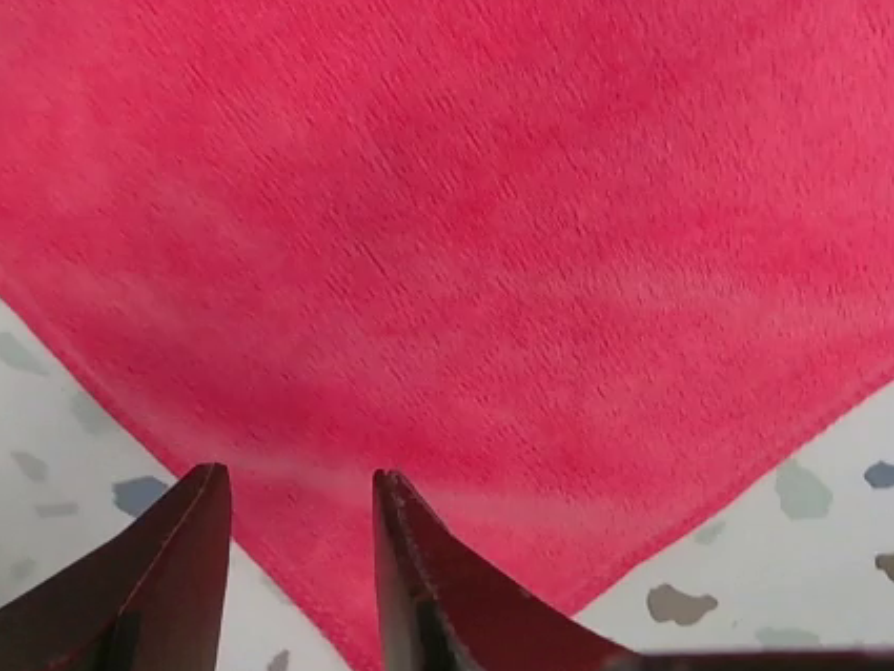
Prompt: What's the forward offset of the towel at [529, 173] from the fingertips along the tool axis in metres? Answer in JSON.
Response: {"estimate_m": 0.070}

Prompt: Looking at the image, is the towel at [529, 173] situated on the gripper's left or right? Answer in JSON.
Response: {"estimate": "right"}

